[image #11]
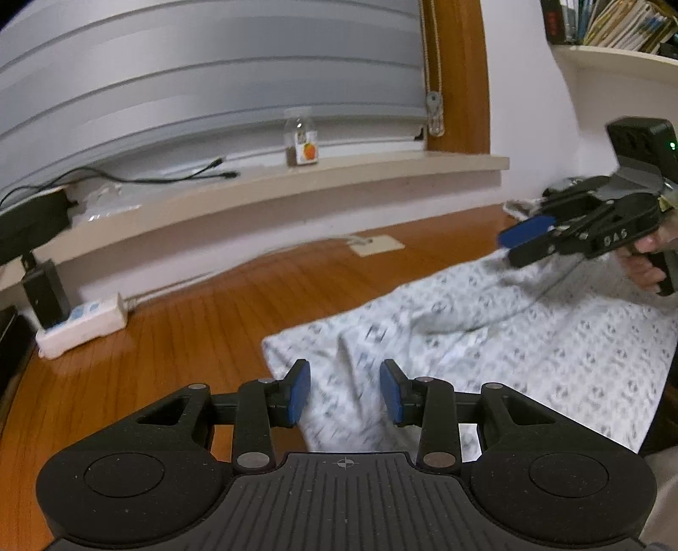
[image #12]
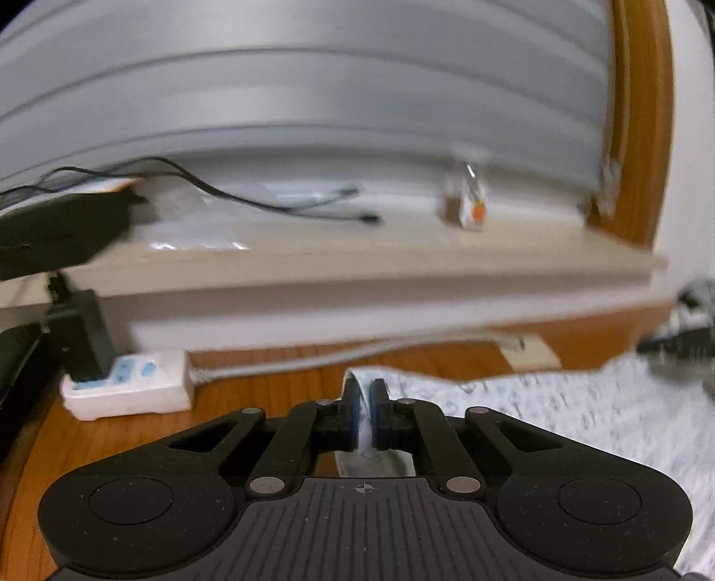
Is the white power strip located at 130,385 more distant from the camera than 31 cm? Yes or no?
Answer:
no
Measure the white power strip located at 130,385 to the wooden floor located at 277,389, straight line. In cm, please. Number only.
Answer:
12.7
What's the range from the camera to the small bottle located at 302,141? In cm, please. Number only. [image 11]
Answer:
40.9
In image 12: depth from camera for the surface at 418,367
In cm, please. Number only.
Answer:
31.1
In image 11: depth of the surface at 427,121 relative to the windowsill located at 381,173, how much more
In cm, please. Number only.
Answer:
12.3
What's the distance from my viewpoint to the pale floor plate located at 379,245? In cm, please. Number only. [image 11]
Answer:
44.4
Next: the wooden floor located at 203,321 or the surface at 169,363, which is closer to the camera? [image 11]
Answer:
surface at 169,363
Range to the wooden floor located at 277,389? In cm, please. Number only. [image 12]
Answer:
26.9
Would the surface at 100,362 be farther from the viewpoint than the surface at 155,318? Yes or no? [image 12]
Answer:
no
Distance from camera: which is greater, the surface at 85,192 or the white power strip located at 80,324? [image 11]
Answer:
surface at 85,192
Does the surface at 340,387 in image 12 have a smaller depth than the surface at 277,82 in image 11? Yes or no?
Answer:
yes
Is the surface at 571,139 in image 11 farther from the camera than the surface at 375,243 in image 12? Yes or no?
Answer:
yes
